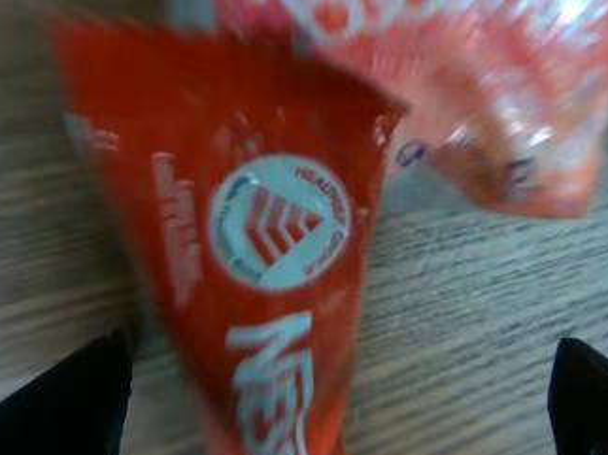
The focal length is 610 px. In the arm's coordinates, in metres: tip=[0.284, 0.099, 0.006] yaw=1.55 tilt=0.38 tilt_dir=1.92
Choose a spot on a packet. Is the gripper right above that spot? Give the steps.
Packet: pixel (238, 134)
Spot straight below the gripper: (338, 366)
Error right in the picture ≈ -0.016 m
Error up in the picture ≈ 0.044 m
Picture right, in the arm's axes = (cos(yaw), sin(yaw)) = (cos(1.55), sin(1.55)) = (0.021, 1.000)
Picture up, in the arm's axes = (-sin(yaw), cos(yaw)) = (-1.000, 0.021)
Move = error right × picture right + error up × picture up = -0.016 × (0.021, 1.000) + 0.044 × (-1.000, 0.021) = (-0.044, -0.015) m
Goal = tip + move = (0.284, 0.099) + (-0.044, -0.015) = (0.240, 0.084) m
Distance to move = √((-0.044)² + (-0.015)²) = 0.046 m
Lined up (within 0.02 m)? 0.046 ≥ 0.02, so no
